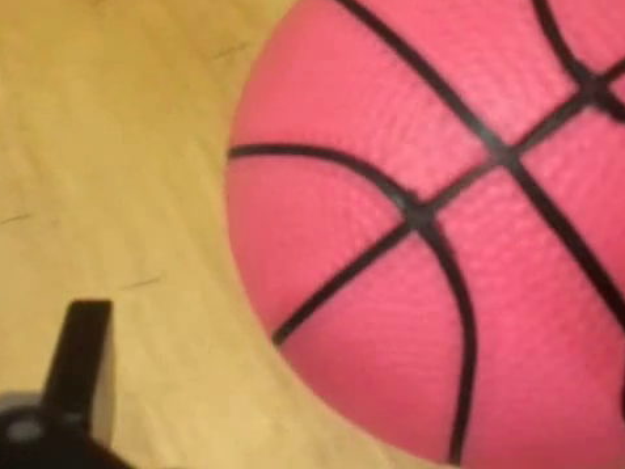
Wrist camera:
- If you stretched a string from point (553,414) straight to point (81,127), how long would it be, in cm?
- 22.4cm
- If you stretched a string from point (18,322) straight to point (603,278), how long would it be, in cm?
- 24.1cm
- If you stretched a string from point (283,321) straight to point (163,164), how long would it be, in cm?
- 14.8cm
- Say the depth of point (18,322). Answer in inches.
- 13.7in
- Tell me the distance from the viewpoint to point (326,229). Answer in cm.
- 18.0cm
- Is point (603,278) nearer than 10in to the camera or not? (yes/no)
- yes
